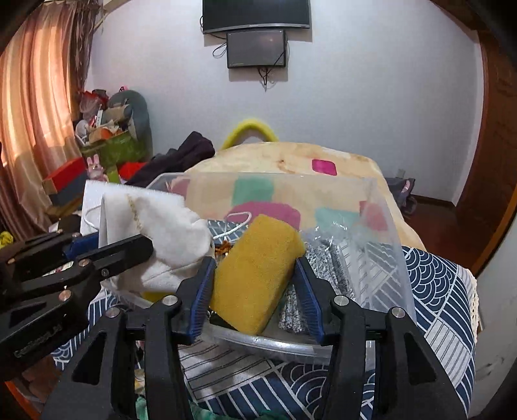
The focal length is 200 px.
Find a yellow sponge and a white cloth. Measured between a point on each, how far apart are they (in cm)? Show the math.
Yellow sponge: at (255, 271), depth ≈ 10.4 cm
White cloth: at (161, 223), depth ≈ 12.0 cm
Difference across the image ≈ 6.5 cm
Depth difference = 12.0 - 10.4 = 1.6 cm
Distance = √(difference across the image² + depth difference²) = √(6.5² + 1.6²) = 6.7 cm
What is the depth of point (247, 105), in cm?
128.5
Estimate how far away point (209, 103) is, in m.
1.312
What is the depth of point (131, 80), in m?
1.206
